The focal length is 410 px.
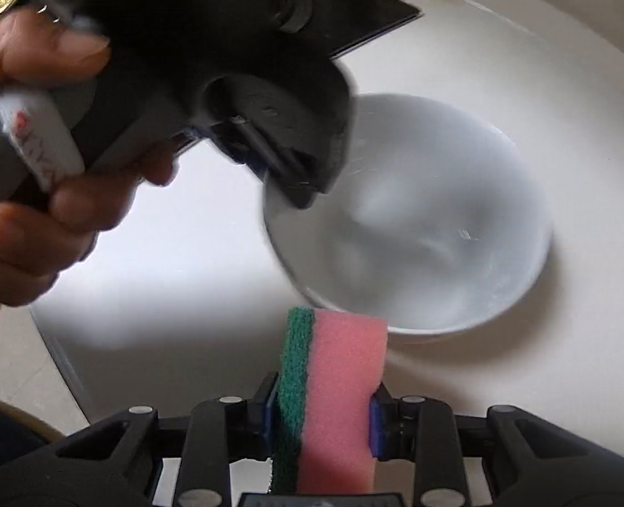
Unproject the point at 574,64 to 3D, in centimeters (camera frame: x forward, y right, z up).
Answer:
(39.1, 31.3, 23.5)

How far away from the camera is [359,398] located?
0.361ft

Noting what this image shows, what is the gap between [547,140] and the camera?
1.247 ft

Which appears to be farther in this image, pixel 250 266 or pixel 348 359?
pixel 250 266

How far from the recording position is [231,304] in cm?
30.7

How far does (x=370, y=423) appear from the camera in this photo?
0.350ft

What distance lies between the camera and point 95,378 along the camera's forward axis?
28.3cm

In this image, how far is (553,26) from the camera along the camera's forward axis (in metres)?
0.386

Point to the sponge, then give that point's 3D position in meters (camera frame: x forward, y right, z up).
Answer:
(333, 389), at (0.111, 0.006, -0.037)

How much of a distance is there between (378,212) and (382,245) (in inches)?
1.04

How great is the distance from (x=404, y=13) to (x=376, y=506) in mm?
571

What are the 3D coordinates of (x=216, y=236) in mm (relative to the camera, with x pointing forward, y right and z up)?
(335, -78, 14)

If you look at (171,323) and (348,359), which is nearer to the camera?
(348,359)

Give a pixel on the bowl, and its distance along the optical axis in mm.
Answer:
[421,233], 310 mm

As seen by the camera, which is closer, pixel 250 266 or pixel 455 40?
pixel 250 266

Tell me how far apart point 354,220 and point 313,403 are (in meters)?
0.217

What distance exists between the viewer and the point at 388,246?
31.0cm

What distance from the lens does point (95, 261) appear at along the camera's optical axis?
0.329 m

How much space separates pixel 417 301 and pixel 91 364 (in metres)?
0.255
